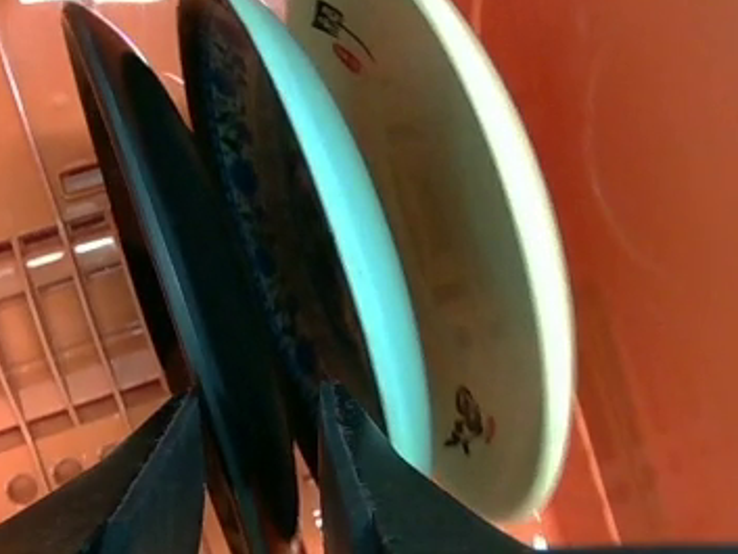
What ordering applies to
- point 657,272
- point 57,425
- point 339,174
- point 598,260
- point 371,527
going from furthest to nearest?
point 57,425
point 598,260
point 657,272
point 339,174
point 371,527

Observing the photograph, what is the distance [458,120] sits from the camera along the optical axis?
0.15m

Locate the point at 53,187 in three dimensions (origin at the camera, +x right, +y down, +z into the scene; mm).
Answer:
(-100, -28, 254)

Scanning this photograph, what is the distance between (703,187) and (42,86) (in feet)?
0.63

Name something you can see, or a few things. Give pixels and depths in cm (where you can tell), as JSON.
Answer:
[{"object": "pale plate", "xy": [456, 210], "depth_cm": 16.2}, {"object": "teal plate", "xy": [297, 185]}, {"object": "dark plate", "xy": [141, 185], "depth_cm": 13.2}]

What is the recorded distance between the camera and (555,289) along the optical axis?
142 millimetres

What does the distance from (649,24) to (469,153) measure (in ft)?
0.20

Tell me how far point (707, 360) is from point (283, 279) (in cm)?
10.1

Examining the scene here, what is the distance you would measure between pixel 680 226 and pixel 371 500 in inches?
4.97

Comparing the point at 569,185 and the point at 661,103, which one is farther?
the point at 569,185

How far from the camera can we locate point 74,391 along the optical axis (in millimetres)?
256

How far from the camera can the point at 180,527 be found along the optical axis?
11.3cm

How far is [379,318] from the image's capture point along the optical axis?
136 mm

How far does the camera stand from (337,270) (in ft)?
0.44

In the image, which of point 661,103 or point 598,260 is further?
point 598,260

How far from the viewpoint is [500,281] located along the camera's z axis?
0.15 metres

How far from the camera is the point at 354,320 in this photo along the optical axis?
0.14 meters

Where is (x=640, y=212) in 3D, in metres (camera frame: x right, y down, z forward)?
(0.064, -0.015, 0.203)
